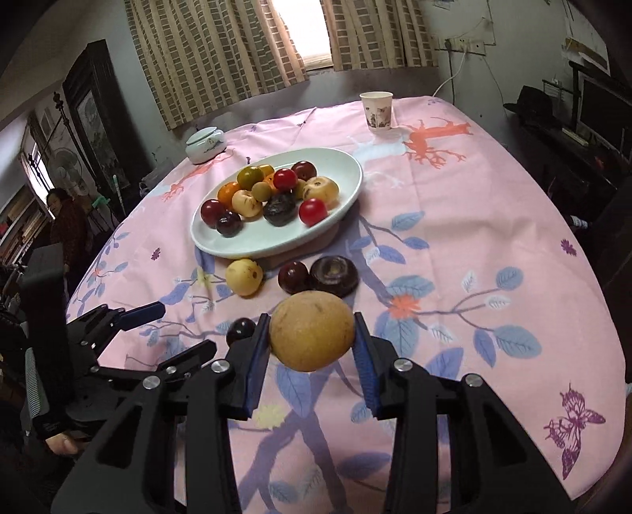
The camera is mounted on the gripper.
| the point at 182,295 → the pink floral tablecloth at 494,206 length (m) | 0.398 |
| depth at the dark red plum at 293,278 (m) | 0.223 |
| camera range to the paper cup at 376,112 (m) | 0.437 |
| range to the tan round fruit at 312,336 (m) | 0.103 |
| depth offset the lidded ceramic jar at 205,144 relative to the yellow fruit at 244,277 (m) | 0.390 |
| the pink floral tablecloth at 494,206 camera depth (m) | 0.225 |
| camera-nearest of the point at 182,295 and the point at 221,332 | point at 221,332 |
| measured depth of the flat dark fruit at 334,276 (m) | 0.215 |
